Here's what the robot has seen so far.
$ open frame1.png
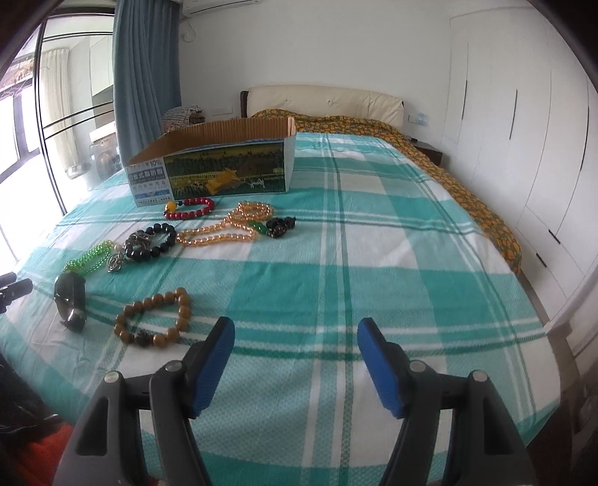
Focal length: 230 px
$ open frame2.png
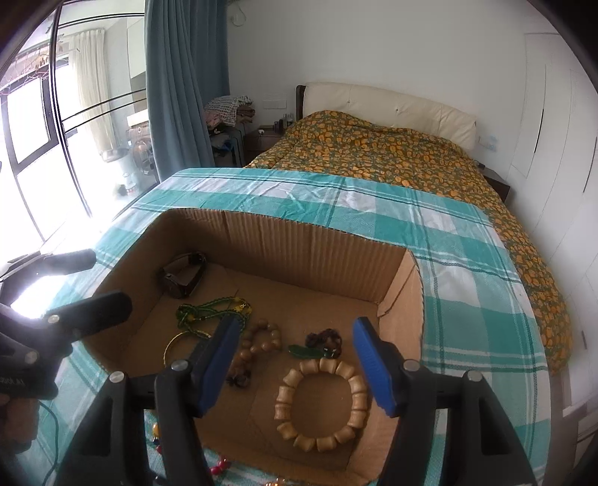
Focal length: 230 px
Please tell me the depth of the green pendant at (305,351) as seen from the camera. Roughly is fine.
around 22 cm

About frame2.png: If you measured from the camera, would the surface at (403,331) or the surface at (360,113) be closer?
the surface at (403,331)

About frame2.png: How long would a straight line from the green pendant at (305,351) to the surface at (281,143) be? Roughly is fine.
around 177 cm

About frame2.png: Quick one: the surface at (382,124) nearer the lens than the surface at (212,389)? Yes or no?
no

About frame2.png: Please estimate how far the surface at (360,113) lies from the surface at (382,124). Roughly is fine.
around 21 cm

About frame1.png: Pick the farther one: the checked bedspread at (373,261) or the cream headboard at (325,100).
the cream headboard

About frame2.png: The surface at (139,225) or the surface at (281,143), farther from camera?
the surface at (281,143)

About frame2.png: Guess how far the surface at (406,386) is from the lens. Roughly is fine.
around 6 cm

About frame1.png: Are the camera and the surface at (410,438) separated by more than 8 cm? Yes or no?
no

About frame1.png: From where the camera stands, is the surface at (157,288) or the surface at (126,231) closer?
the surface at (157,288)

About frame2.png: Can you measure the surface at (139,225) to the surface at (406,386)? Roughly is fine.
around 52 cm

